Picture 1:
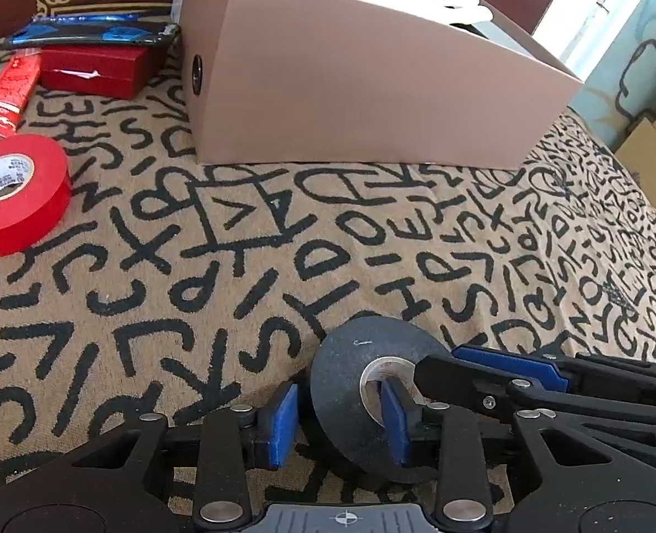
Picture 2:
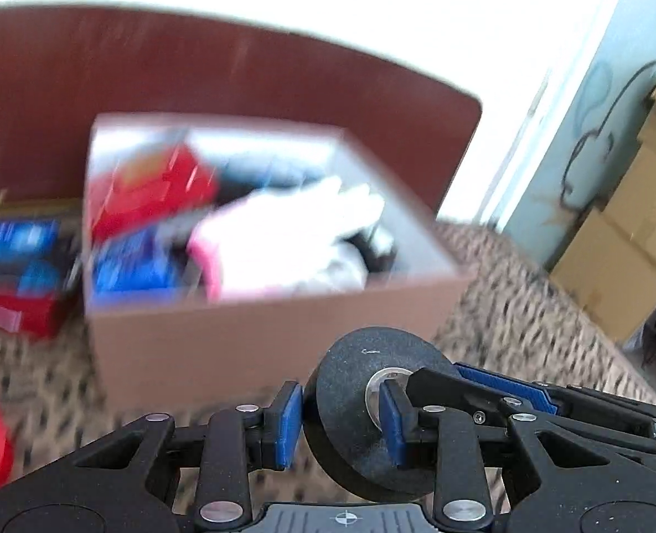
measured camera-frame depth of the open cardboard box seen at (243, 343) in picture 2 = 26 centimetres.
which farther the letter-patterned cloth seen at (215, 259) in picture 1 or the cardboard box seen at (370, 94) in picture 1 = The cardboard box.
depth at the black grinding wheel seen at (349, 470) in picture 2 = 14 centimetres.
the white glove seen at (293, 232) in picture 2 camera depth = 33 centimetres.
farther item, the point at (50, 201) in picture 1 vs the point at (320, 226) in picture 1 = The point at (320, 226) in picture 1.
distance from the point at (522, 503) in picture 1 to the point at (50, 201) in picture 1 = 21 centimetres.
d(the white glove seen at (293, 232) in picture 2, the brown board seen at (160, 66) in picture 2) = 24 centimetres.
